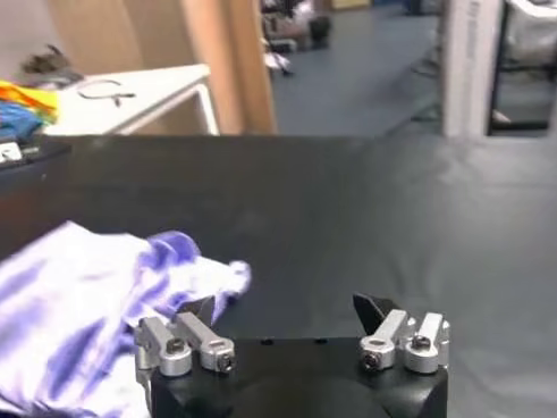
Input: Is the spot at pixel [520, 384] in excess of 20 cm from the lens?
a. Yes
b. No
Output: a
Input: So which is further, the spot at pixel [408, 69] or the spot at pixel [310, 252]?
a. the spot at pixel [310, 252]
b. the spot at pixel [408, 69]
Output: b
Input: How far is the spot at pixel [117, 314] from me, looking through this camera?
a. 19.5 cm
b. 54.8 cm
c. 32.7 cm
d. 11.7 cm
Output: c
